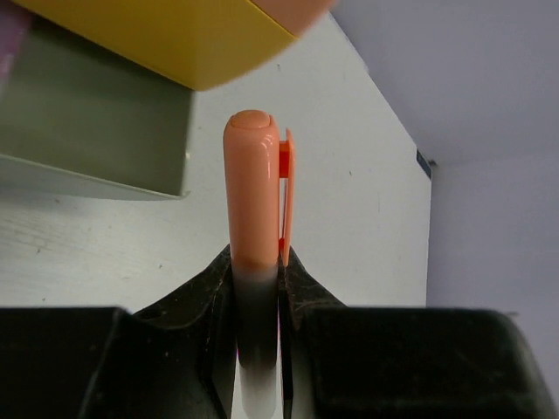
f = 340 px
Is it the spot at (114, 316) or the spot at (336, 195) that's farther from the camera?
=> The spot at (336, 195), I'd say.
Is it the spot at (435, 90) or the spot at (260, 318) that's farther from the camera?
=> The spot at (435, 90), I'd say.
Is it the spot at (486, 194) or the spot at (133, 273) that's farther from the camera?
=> The spot at (486, 194), I'd say.
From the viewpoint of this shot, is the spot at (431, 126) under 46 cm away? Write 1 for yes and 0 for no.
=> 0
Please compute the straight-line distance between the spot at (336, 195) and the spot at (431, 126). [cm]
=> I'd say 42.5 cm.
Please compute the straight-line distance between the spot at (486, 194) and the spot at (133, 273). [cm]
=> Around 84.6 cm.
